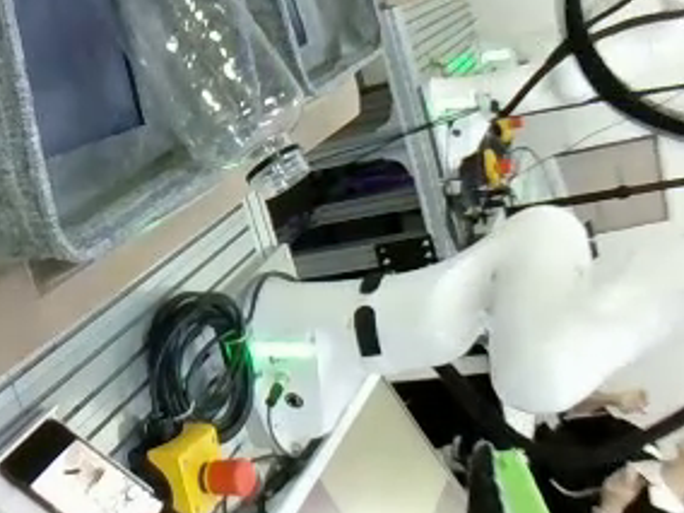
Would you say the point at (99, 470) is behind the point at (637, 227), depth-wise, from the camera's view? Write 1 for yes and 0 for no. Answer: 0
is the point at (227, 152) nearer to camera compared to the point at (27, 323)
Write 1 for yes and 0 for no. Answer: 0
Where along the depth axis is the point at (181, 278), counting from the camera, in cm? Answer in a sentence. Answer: The estimated depth of the point at (181, 278) from the camera is 92.1 cm.
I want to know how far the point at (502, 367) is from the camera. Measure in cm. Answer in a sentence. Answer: The distance between the camera and the point at (502, 367) comes out to 88.0 cm.
